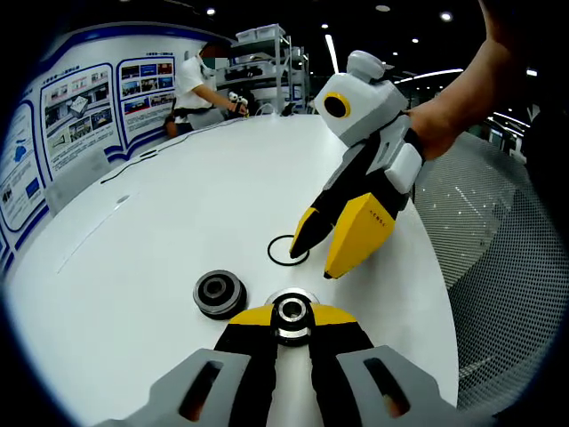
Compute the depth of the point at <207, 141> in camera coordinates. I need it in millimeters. 690 millimeters
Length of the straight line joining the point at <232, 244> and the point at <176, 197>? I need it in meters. 0.186 meters
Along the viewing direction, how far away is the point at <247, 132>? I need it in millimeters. 785 millimeters
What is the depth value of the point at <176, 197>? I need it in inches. 11.9 inches
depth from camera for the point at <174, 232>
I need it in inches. 8.7 inches
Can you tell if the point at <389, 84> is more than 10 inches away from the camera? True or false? false
